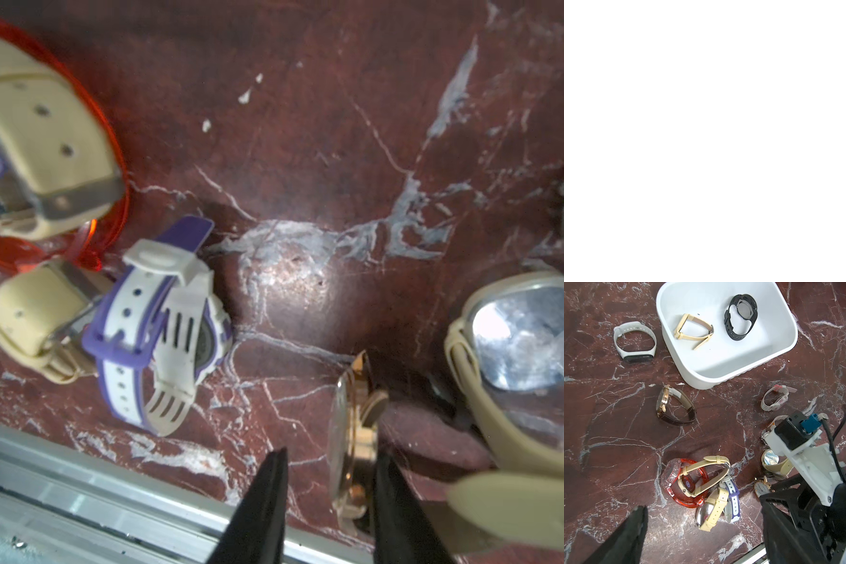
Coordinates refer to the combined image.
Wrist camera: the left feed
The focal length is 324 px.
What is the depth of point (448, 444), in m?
0.12
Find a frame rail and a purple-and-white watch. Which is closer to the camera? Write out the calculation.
Frame rail: at (98, 489), depth: about 18.0 cm
Purple-and-white watch: at (158, 324), depth: about 8.5 cm
Depths: 8.5 < 18.0
Closer to the camera: purple-and-white watch
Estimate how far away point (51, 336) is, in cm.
7.9
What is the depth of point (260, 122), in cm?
9.7
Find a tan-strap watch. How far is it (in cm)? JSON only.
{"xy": [531, 338], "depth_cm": 9.6}
